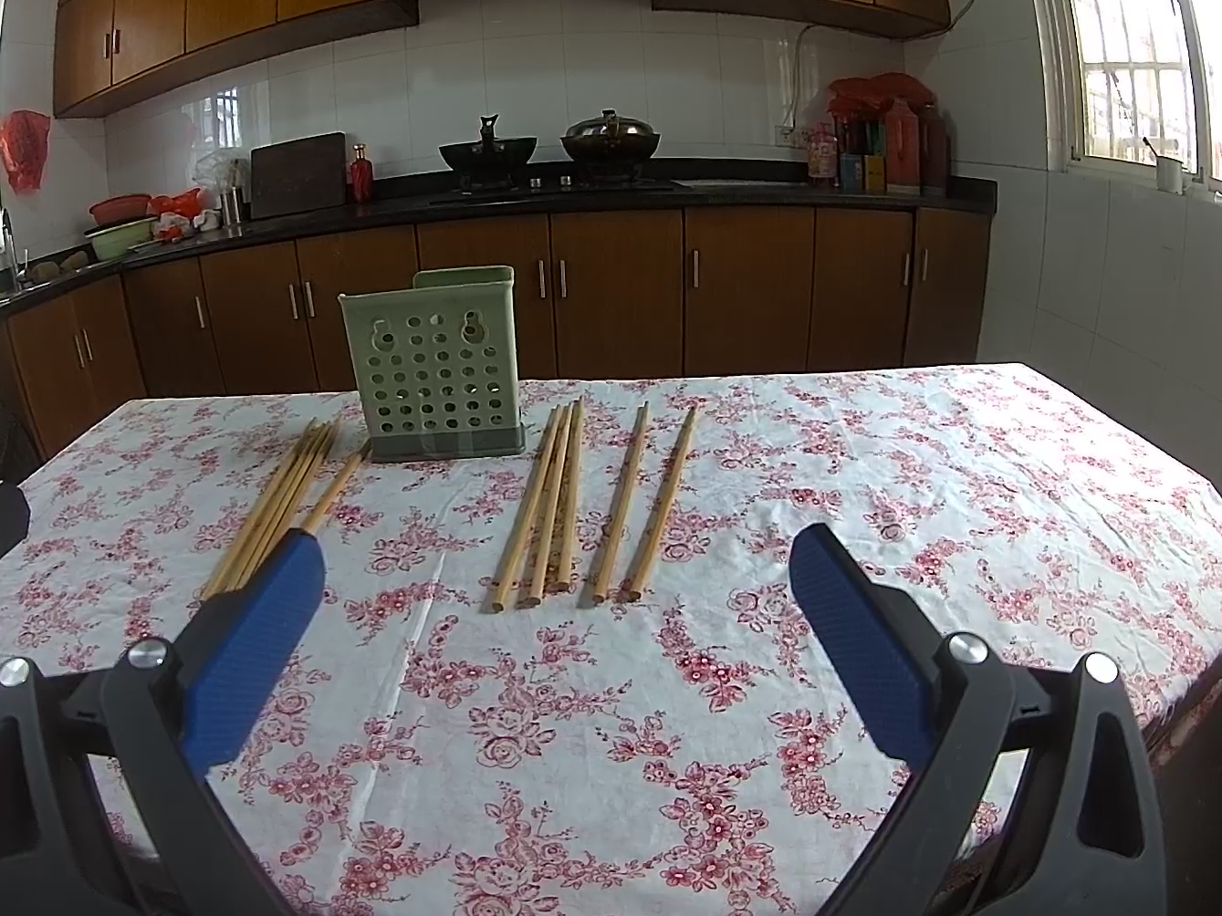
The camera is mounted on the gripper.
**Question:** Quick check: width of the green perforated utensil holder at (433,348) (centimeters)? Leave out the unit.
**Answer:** 12.6

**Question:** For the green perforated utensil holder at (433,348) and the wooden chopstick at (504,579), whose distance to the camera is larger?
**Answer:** green perforated utensil holder

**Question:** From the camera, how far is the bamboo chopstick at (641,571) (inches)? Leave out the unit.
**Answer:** 11.7

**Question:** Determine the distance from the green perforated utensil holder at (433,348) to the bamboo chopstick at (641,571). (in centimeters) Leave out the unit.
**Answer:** 21.9

